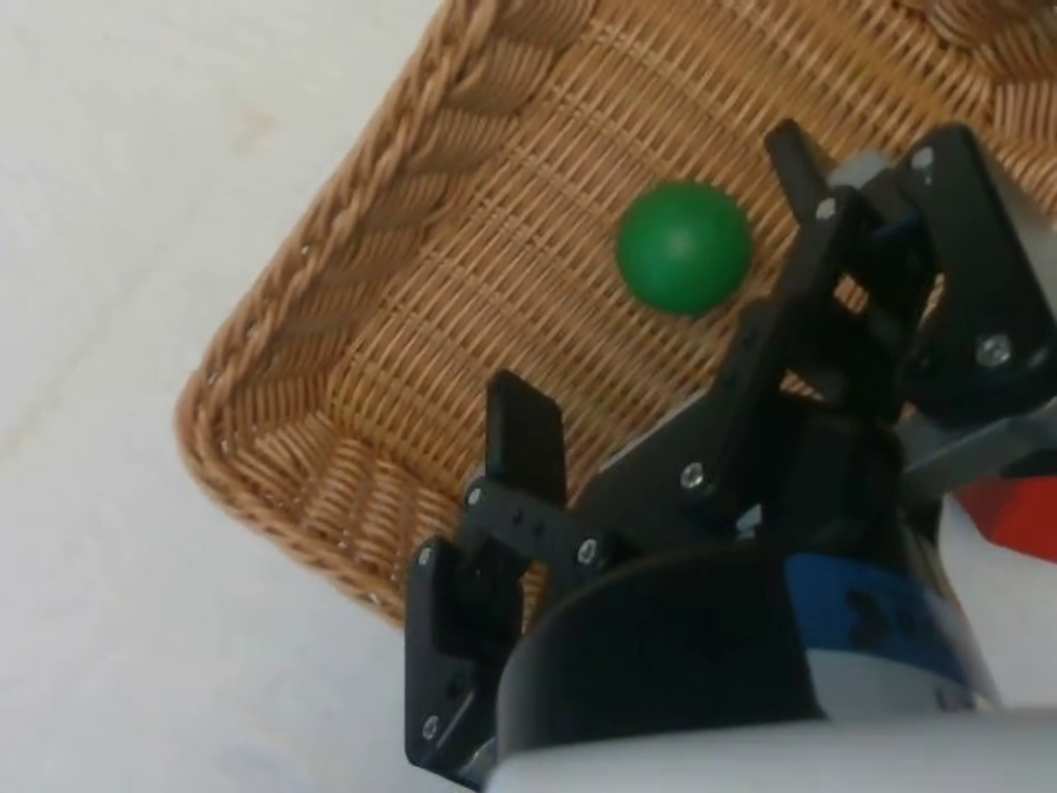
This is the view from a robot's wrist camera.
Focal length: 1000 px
* **the green ball at (684, 235) aperture needed:** 4.5 centimeters.
* **sensor-to-green ball at (684, 235) distance:** 33.0 centimeters.
